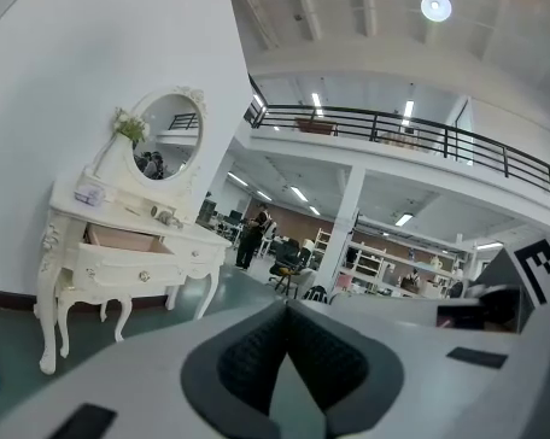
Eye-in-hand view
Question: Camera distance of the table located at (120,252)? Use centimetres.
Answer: 42.2 cm

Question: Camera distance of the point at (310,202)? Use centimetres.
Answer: 542.0 cm

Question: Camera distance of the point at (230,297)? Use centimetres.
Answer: 232.5 cm

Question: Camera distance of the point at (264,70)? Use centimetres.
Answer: 409.1 cm

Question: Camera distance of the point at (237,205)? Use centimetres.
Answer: 580.9 cm

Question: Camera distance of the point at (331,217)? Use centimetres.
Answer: 542.4 cm

